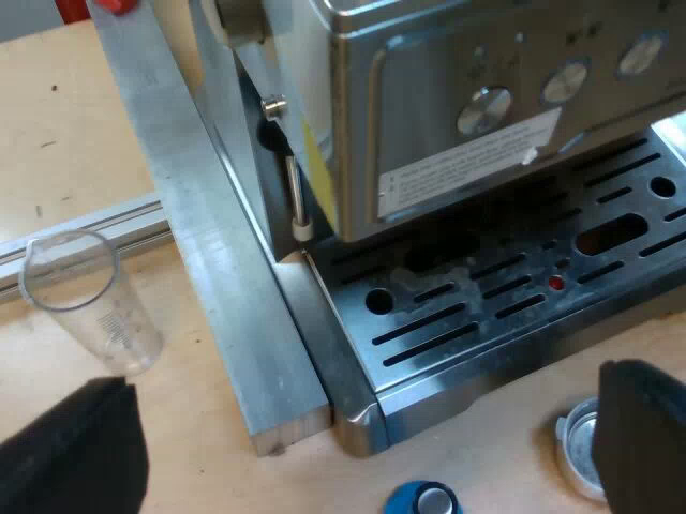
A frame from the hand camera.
Input: Find the distance between the point at (391, 31) and the camera.
A: 34.9 cm
B: 16.3 cm
Output: B
Input: Hey, which is nearer the camera, the point at (424, 111) or the point at (314, 392)?
A: the point at (424, 111)
B: the point at (314, 392)
Output: A
Input: Tell me the distance from the camera to the point at (575, 185).
A: 27.1 cm
B: 46.3 cm
Output: B
Input: Would you say the point at (166, 240) or the point at (302, 121) is farther from the camera?
A: the point at (302, 121)
B: the point at (166, 240)
Output: B
Input: Depth reading at the point at (396, 414)?
A: 25.2 cm
B: 16.3 cm
C: 38.8 cm
D: 10.6 cm
Output: C
Input: Say how far the point at (391, 31) is from the point at (575, 185).
A: 20.3 cm
B: 33.4 cm
C: 55.0 cm
Output: B
